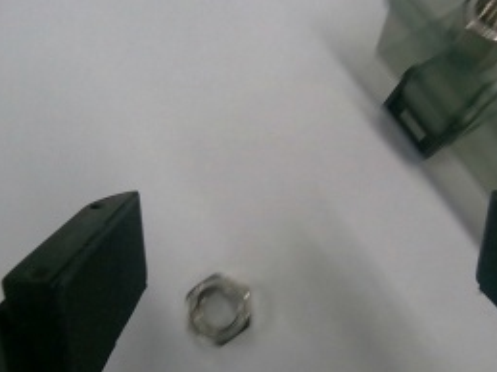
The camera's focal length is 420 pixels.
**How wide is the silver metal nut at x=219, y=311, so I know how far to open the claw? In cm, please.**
2.0

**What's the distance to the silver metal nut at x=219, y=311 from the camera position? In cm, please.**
14.5

